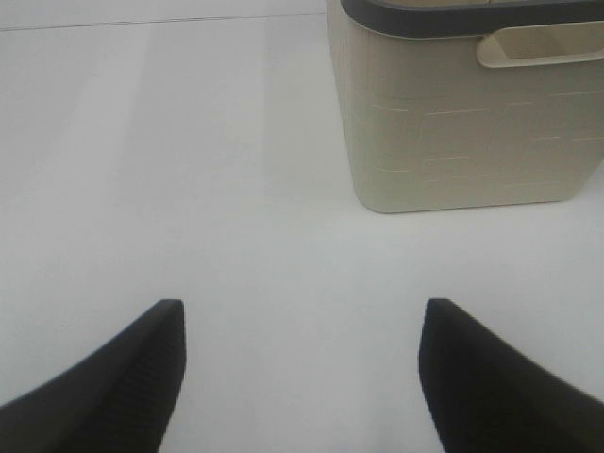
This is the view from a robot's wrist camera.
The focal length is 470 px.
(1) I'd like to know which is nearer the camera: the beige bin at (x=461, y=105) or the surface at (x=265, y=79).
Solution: The beige bin at (x=461, y=105).
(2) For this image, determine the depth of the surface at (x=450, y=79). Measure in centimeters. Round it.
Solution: 32 centimeters.
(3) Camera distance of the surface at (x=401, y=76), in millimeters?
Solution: 319 millimeters.
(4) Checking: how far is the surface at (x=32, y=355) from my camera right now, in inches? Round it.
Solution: 15 inches.
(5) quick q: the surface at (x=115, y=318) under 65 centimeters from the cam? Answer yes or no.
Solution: Yes.
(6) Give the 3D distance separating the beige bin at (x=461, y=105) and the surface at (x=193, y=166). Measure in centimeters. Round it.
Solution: 29 centimeters.
